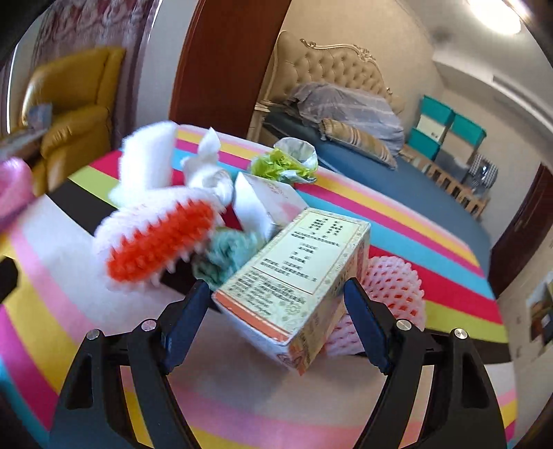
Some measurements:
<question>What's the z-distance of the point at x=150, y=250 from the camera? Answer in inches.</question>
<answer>3.7 inches</answer>
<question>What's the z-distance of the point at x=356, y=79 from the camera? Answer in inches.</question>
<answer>68.6 inches</answer>
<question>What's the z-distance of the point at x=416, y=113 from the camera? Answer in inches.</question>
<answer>100.5 inches</answer>
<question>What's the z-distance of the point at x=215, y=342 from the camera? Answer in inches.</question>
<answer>4.8 inches</answer>
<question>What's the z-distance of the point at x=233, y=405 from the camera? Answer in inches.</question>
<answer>3.6 inches</answer>
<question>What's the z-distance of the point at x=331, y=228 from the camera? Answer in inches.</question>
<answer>5.2 inches</answer>
